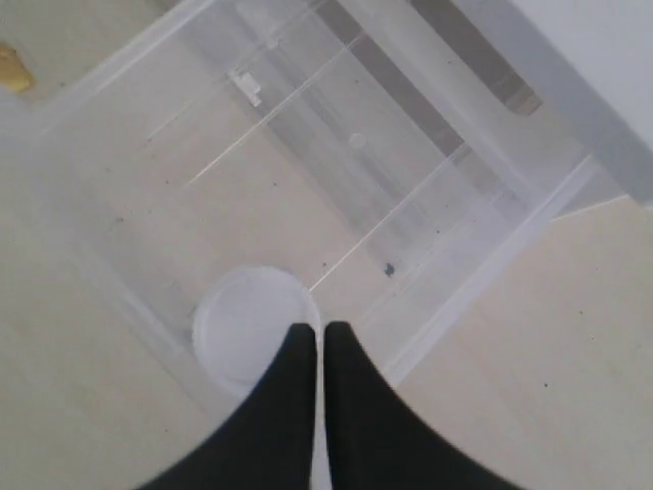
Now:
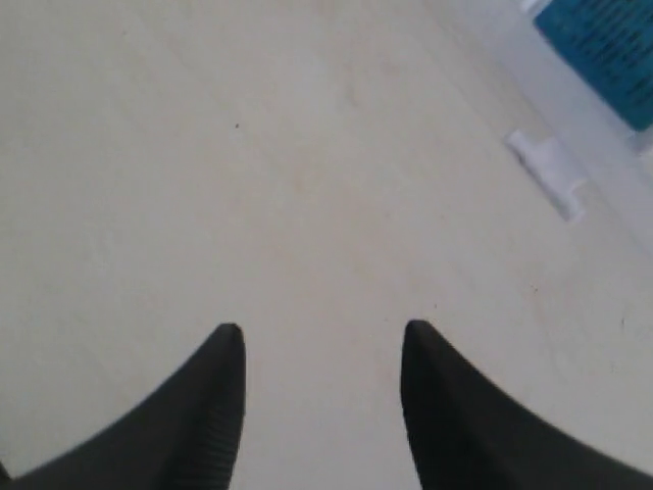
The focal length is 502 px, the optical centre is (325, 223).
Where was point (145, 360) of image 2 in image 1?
out of view
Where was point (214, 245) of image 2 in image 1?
out of view
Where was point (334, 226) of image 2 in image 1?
[58, 363]
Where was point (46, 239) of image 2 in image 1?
out of view
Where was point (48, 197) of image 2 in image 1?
out of view
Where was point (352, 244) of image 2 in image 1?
[78, 379]
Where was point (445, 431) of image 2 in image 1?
on the gripper
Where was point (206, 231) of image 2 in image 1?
out of view
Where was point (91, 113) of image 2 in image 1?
out of view
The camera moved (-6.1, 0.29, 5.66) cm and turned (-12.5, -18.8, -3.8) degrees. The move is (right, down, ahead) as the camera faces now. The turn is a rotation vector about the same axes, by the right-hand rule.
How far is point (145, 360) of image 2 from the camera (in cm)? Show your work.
Same point in image 1: out of view, so can't triangulate
Estimated depth ~ 31.1 cm
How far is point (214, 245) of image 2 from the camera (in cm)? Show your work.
Same point in image 1: out of view, so can't triangulate
Estimated depth ~ 30.8 cm
